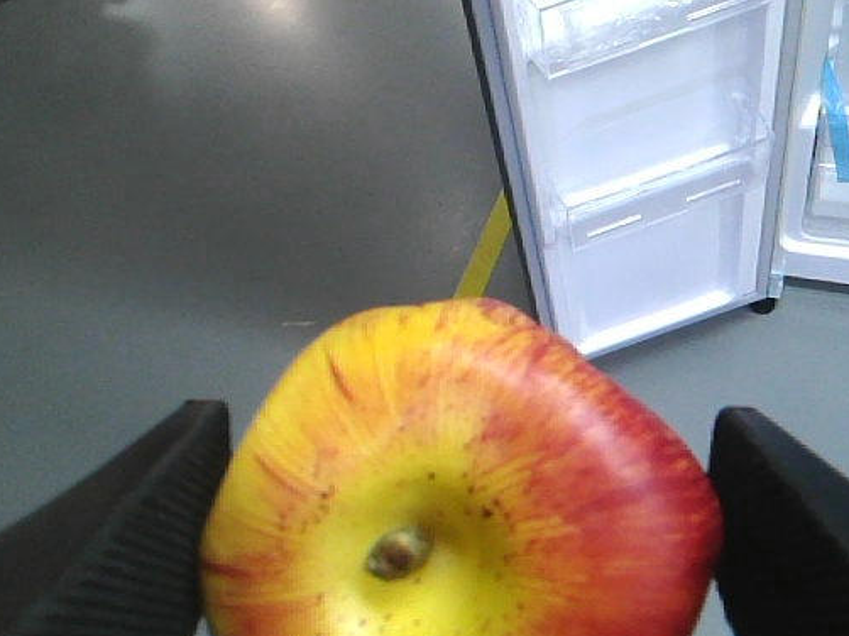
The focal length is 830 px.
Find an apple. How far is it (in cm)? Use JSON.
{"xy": [452, 509], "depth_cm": 10.2}
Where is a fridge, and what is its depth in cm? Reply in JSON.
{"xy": [750, 78], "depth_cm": 102.2}
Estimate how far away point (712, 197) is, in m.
1.11
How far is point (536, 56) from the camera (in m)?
0.87
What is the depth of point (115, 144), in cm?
216.2
